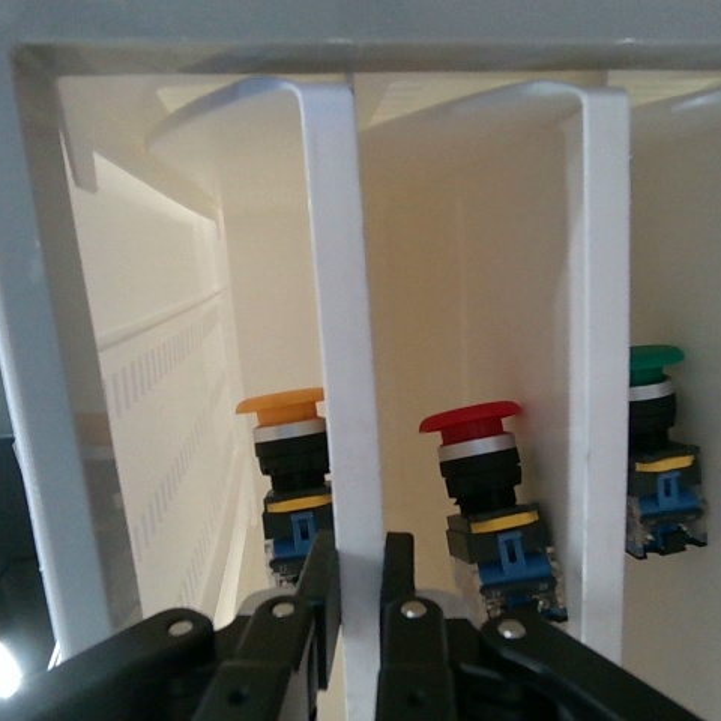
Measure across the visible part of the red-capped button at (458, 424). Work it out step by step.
Physical size ≈ 3.4 cm
Endpoints: (424, 432), (517, 413)
Apparent size = sqrt((517 - 424)^2 + (432 - 413)^2) = 95 px
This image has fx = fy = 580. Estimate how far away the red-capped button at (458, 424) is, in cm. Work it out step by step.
Depth = focal length * physical size / apparent size = 580 * 3.4 / 95 = 20.8 cm
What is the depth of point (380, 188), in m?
0.269
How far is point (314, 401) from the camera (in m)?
0.228
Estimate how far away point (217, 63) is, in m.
0.122
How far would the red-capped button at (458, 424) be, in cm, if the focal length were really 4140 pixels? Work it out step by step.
Depth = focal length * physical size / apparent size = 4140 * 3.4 / 95 = 148.2 cm
